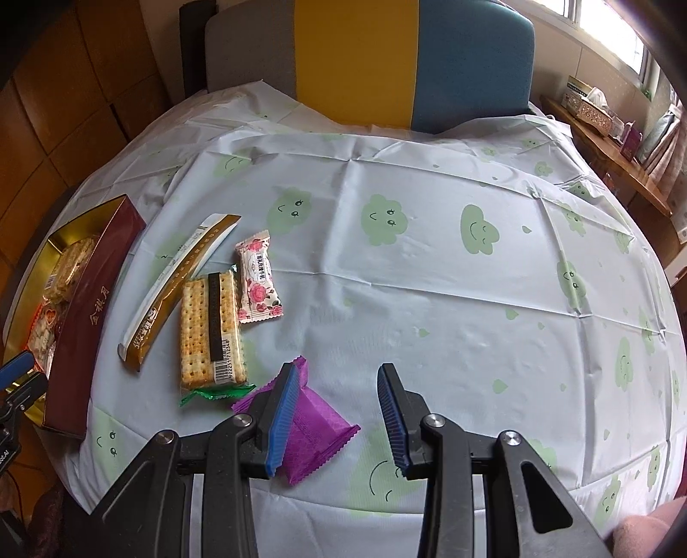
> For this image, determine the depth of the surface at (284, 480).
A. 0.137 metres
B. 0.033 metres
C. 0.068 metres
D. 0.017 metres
A
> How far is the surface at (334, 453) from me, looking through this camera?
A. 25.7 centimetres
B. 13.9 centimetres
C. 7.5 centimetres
B
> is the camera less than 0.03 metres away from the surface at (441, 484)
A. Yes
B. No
B
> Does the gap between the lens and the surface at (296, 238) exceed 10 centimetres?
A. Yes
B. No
A
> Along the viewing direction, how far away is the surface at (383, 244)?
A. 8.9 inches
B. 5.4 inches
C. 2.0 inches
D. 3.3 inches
A
